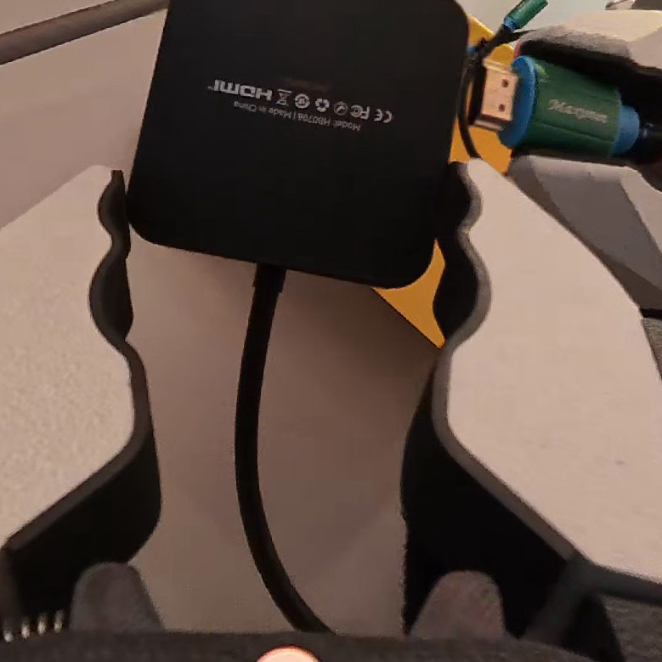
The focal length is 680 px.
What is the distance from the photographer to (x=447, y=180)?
125 mm

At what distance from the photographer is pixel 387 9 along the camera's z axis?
123 mm

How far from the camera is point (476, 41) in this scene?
51.9 centimetres

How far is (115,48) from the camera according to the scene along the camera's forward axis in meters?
0.46

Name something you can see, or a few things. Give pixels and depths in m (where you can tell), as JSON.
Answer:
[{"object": "black switch", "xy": [297, 118], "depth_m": 0.125}, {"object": "hdmi plug", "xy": [552, 109], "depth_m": 0.138}, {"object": "thin black cable", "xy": [249, 441]}]

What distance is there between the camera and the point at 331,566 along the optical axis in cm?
34.3
